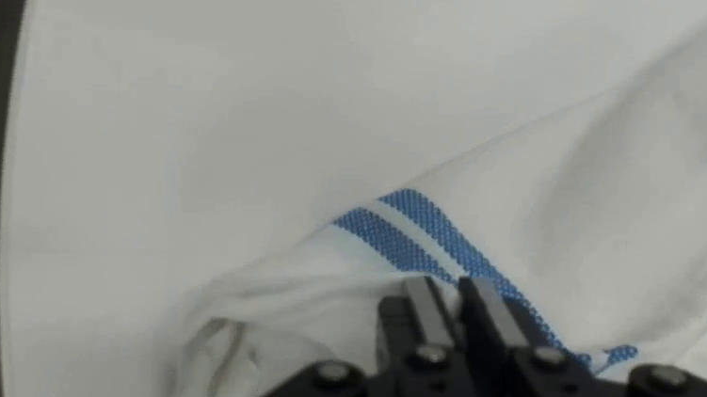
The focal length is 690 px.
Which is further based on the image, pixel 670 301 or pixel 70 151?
pixel 670 301

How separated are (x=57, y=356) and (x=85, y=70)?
0.289 feet

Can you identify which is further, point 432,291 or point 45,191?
point 45,191

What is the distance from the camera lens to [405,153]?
256 millimetres

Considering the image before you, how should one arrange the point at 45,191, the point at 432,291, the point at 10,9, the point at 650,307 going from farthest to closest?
the point at 10,9 > the point at 650,307 > the point at 45,191 > the point at 432,291

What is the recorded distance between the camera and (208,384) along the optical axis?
207mm

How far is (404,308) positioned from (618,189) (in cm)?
13.3

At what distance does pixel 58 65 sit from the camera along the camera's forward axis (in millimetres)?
208

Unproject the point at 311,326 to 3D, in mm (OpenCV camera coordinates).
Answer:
(-13, 39, 208)

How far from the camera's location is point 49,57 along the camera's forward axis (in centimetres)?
20.8

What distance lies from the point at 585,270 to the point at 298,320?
109 mm

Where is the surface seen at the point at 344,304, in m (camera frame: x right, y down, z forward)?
(-0.003, 0.033, 0.210)

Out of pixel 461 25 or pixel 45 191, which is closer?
pixel 45 191

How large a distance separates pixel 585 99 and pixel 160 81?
0.173 meters

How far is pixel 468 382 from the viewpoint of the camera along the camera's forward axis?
12.1 cm

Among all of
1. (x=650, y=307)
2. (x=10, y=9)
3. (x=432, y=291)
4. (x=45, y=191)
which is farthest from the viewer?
(x=10, y=9)

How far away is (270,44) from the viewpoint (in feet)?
0.775

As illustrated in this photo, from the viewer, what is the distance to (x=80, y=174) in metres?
0.209

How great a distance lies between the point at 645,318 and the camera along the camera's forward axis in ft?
0.823

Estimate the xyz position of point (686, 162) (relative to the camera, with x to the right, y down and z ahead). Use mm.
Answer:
(125, -13, 269)

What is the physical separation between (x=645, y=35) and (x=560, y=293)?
13.0 cm

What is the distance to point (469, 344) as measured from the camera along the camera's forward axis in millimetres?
144

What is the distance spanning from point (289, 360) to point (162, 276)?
0.165 feet
